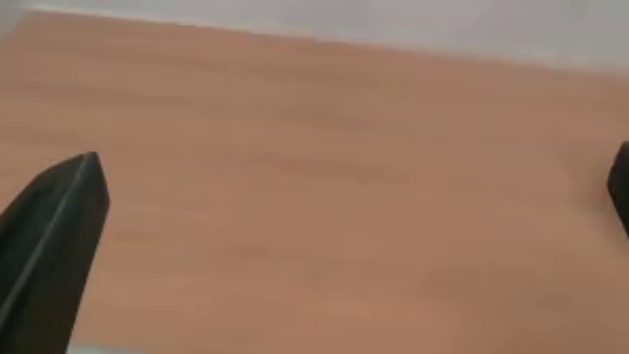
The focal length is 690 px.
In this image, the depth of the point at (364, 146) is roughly 77 centimetres.
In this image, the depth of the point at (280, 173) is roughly 71 centimetres.
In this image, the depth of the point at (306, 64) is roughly 94 centimetres.
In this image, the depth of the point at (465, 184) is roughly 72 centimetres.
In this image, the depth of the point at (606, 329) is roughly 55 centimetres.
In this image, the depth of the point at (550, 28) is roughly 98 centimetres.
